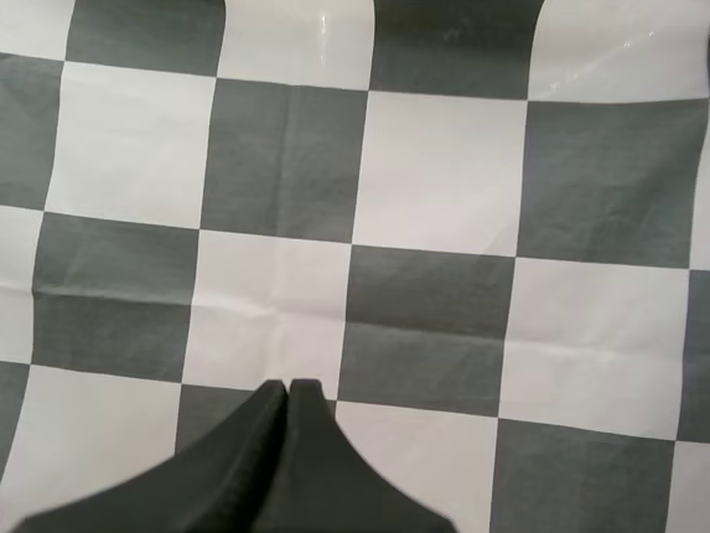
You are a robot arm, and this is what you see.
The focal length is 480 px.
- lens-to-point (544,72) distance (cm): 47
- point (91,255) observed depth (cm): 48
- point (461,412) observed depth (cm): 46
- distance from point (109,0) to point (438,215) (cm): 40
